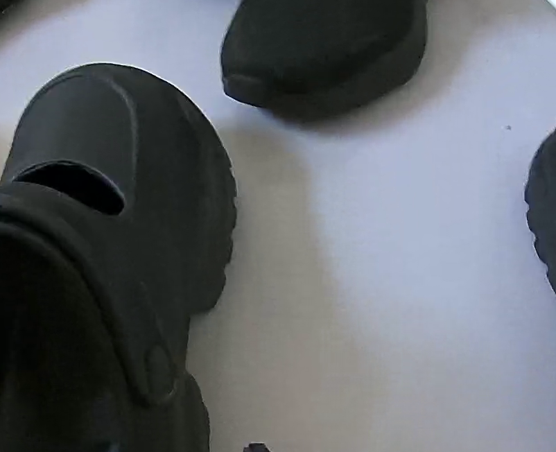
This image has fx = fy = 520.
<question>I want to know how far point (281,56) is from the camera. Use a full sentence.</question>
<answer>Point (281,56) lies at roughly 28.2 centimetres from the camera.</answer>
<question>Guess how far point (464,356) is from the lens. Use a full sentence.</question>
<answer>Point (464,356) appears at a camera distance of 22.2 centimetres.</answer>
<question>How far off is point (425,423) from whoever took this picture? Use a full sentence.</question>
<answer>Point (425,423) lies at roughly 20.7 centimetres from the camera.</answer>
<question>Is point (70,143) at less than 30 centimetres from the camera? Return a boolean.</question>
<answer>True</answer>
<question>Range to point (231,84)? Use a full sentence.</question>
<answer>In camera coordinates, point (231,84) has a depth of 29.1 centimetres.</answer>
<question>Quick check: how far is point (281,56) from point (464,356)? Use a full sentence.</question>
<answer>Between point (281,56) and point (464,356), the distance is 18.3 centimetres.</answer>
